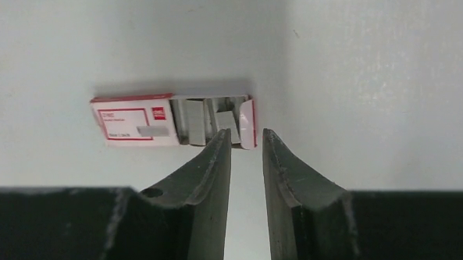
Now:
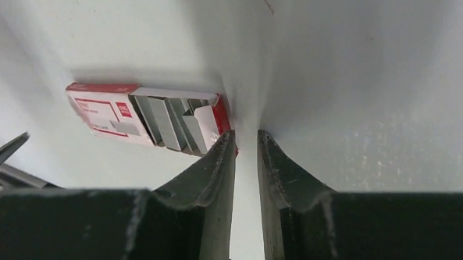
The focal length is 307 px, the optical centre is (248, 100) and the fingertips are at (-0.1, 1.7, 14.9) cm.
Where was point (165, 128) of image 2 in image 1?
[196, 126]
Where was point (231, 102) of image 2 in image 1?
[263, 99]
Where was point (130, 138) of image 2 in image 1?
[155, 141]
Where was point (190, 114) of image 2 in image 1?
[227, 109]
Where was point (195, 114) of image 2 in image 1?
[241, 107]
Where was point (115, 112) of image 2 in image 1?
[147, 117]
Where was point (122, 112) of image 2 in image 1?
[155, 116]
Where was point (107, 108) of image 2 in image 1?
[138, 115]
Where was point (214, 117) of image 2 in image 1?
[252, 110]
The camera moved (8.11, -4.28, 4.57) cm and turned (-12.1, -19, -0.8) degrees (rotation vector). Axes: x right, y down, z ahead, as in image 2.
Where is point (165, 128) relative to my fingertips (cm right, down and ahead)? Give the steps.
In image 1: (196, 126)
Lens distortion: small
Without the rotation = (196, 126) rotated by (12.1, 19, 0.8) degrees = (299, 60)
Shift in x = 299 − 165 = 134 px
Pixels from centre = 299 − 248 = 51 px
Depth = (focal length × move right − pixels from centre × move ahead) ÷ shift = (307 × 8.11 − 51 × 4.57) ÷ 134 = (2489.77 − 233.07) ÷ 134 = 2256.7 ÷ 134 = 16.8 cm
Right of the camera = (x − centre x) × depth ÷ focal length = (165 − 248) × 16.8 ÷ 307 = -4.5 cm
Down from the camera = (y − centre y) × depth ÷ focal length = (128 − 100) × 16.8 ÷ 307 = 1.5 cm
From the fingertips = (right, down, depth) − fingertips = (-4.5, 1.5, 16.8) − (-0.1, 1.7, 14.9) = (-4.4, -0.2, 1.9) cm
Between the fingers? maybe
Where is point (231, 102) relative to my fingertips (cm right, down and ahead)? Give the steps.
In image 1: (263, 99)
Lens distortion: small
Without the rotation = (263, 99) rotated by (12.1, 19, 0.8) degrees = (373, 31)
Shift in x = 373 − 231 = 142 px
Pixels from centre = 373 − 248 = 125 px
Depth = (focal length × move right − pixels from centre × move ahead) ÷ shift = (307 × 8.11 − 125 × 4.57) ÷ 142 = (2489.77 − 571.25) ÷ 142 = 1918.52 ÷ 142 = 13.5 cm
Right of the camera = (x − centre x) × depth ÷ focal length = (231 − 248) × 13.5 ÷ 307 = -0.7 cm
Down from the camera = (y − centre y) × depth ÷ focal length = (102 − 100) × 13.5 ÷ 307 = 0.1 cm
From the fingertips = (right, down, depth) − fingertips = (-0.7, 0.1, 13.5) − (-0.1, 1.7, 14.9) = (-0.6, -1.6, -1.4) cm
Between the fingers? no
